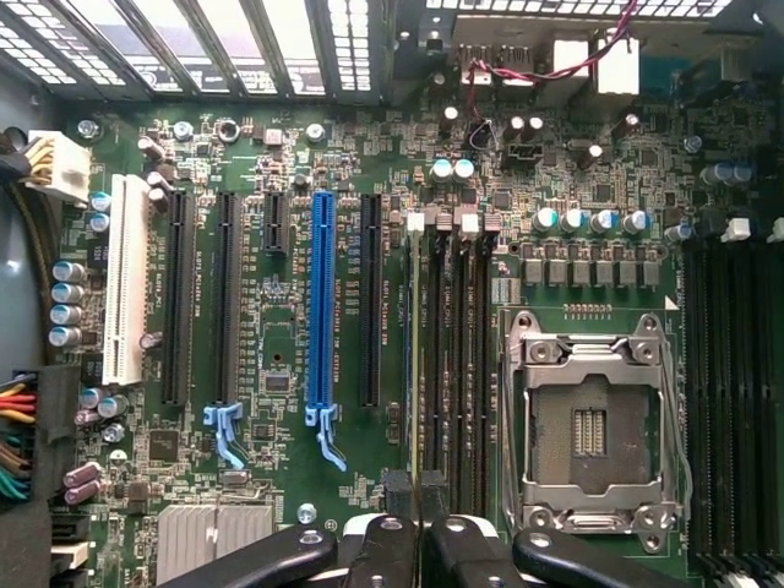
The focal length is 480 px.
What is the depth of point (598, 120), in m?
0.216
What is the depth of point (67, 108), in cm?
21.2
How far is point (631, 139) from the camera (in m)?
0.218
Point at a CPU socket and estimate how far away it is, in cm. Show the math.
Location: (591, 423)
Edge pixels: (594, 335), (594, 533)
Size in pixels = 533 − 335 = 198 px
Actual size ≈ 8.4 cm
Distance from the camera = focal length × actual size / size in pixels = 480 × 8.4 / 198 = 20.4 cm
